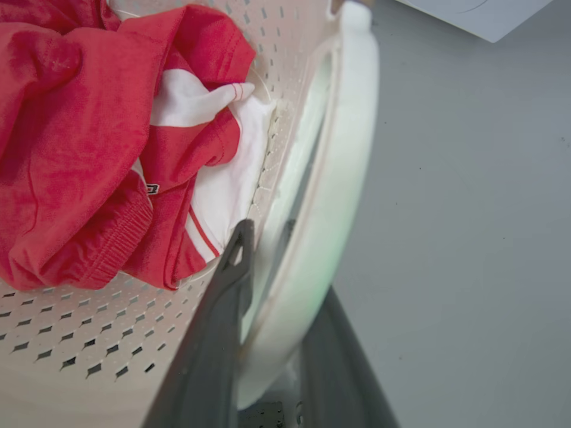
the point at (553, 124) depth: 16 inches.
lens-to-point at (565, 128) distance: 16 inches.
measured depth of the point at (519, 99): 17 inches.
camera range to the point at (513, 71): 17 inches.
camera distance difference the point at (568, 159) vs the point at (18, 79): 10 inches.
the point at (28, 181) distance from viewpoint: 7 inches.
